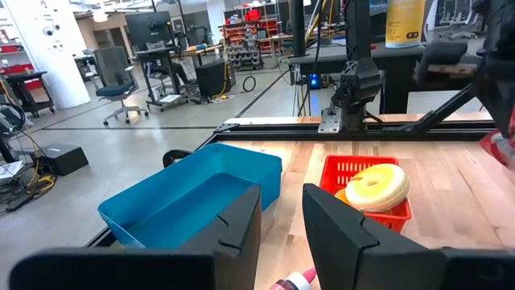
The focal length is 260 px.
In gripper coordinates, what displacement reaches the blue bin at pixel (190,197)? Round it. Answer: Move the gripper 15 centimetres left, 21 centimetres down and 34 centimetres forward.
